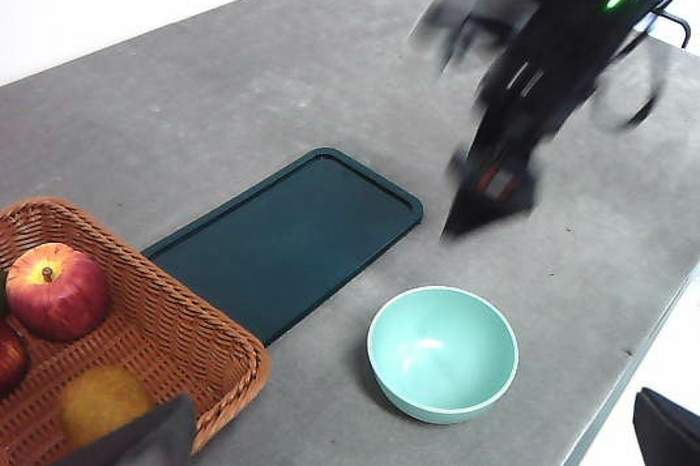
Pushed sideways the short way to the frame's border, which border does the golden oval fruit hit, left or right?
left
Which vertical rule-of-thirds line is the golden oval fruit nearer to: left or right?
left
